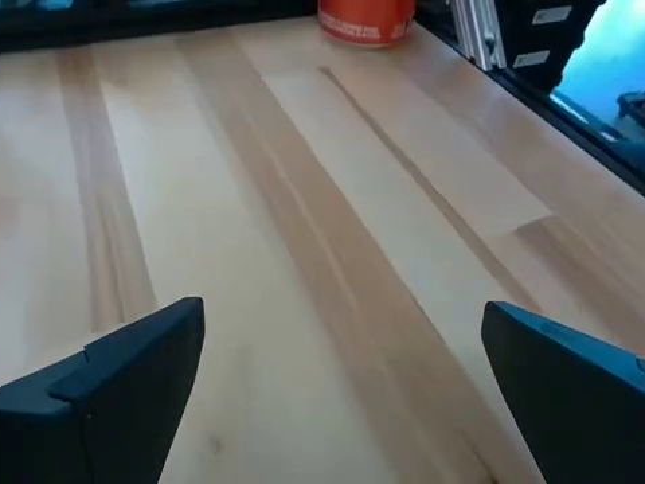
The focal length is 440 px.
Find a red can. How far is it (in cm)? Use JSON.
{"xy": [370, 22], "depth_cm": 27.4}
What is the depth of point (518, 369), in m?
0.09
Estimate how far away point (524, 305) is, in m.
0.16
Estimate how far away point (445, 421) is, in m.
0.13
